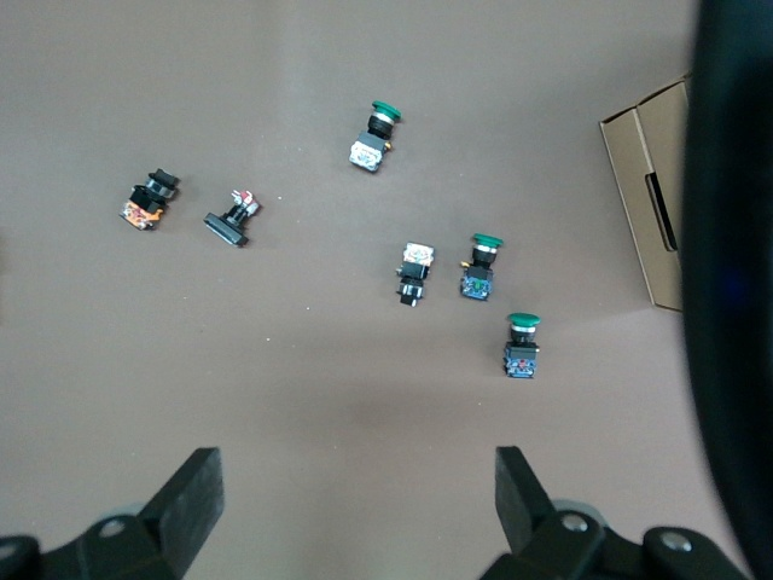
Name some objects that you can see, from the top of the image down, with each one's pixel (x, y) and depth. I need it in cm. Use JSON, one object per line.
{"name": "brown cardboard box", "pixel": [644, 141], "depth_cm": 48.8}
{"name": "small toy robot", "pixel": [367, 151], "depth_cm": 55.9}
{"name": "small toy robot", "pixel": [145, 207], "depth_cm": 57.1}
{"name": "small toy robot", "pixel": [228, 226], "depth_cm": 57.1}
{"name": "small toy robot", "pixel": [418, 259], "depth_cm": 57.4}
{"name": "small toy robot", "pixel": [476, 283], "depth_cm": 57.4}
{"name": "small toy robot", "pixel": [521, 353], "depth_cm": 57.7}

